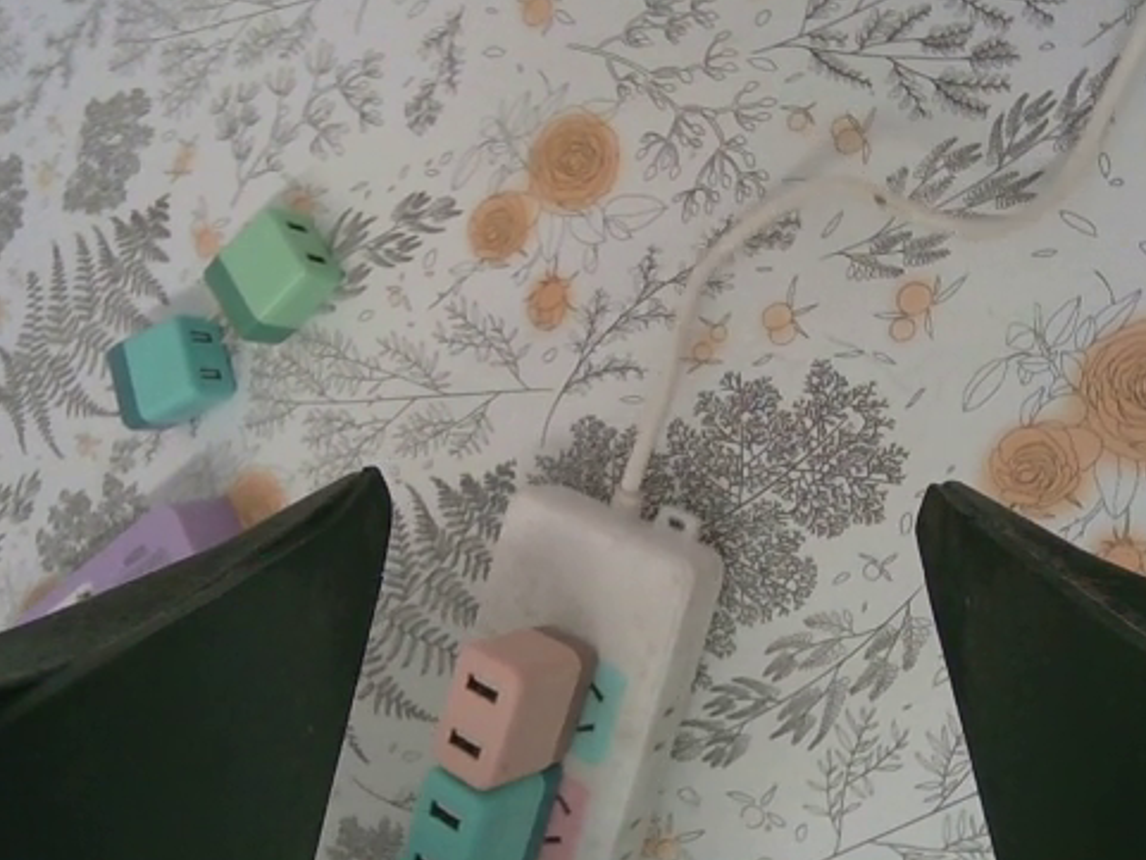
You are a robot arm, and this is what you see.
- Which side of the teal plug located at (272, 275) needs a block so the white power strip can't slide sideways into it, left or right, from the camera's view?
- right
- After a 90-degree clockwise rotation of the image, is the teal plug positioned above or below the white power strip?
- above
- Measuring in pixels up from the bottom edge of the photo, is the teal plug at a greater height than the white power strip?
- yes
